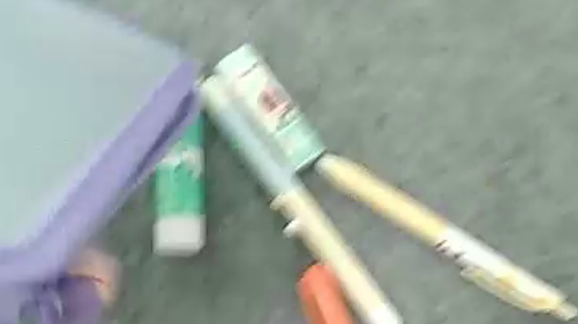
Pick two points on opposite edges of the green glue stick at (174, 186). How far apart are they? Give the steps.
Real span ≈ 2.3 cm
Endpoints: (151, 186), (205, 186)
Apparent span = 205 − 151 = 54 px
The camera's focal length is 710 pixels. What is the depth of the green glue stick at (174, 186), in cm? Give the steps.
Depth = focal length × real span ÷ apparent span = 710 × 2.3 ÷ 54 = 30.2 cm
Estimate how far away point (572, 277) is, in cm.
35.3
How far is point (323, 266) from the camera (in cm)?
32.3
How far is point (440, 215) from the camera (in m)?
0.34
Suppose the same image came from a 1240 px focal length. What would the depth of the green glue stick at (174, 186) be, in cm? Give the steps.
Depth = focal length × real span ÷ apparent span = 1240 × 2.3 ÷ 54 = 52.8 cm
